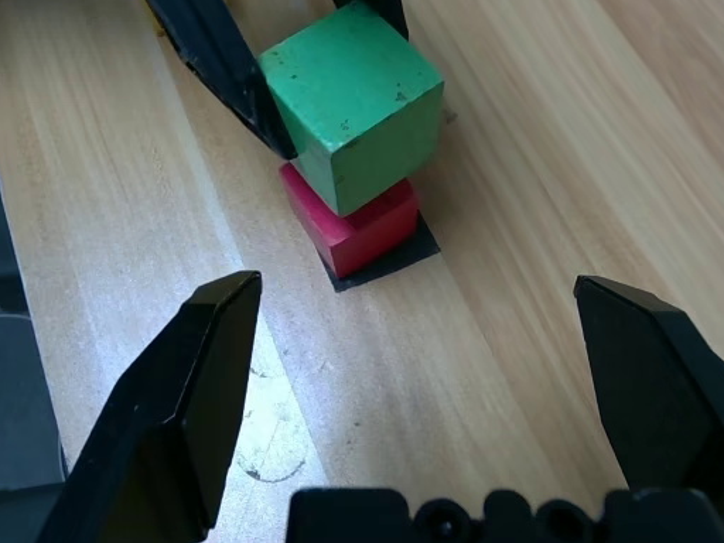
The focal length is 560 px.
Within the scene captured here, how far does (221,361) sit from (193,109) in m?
0.212

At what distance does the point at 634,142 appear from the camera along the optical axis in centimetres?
26.6

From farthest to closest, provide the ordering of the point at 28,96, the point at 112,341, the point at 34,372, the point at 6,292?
the point at 34,372, the point at 6,292, the point at 28,96, the point at 112,341

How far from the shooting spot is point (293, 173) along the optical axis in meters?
0.219

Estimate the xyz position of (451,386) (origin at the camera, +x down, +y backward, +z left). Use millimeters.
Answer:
(47, -227, -37)

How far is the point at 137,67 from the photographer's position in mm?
287

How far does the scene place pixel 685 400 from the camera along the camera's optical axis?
0.281 ft

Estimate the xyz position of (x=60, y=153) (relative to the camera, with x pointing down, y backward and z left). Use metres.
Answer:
(-0.057, -0.270, 0.146)

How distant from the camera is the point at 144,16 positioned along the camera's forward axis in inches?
11.76

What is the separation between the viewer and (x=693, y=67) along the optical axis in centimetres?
28.0

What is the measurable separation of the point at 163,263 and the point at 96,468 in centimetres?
18.7

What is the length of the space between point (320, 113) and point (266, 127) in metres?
0.021

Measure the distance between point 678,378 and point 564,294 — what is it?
0.157 meters

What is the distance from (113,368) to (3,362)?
3.121ft

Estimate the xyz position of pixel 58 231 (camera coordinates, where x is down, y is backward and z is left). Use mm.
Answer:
(-18, -255, 138)

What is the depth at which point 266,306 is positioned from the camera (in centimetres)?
24.3

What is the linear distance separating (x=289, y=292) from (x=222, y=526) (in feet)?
0.315

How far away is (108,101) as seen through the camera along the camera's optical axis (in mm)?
280

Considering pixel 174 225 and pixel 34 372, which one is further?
pixel 34 372

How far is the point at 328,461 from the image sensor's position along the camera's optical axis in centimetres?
21.8

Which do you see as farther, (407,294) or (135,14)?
(135,14)

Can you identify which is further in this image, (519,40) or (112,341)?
(519,40)

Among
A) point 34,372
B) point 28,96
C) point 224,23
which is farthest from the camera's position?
point 34,372
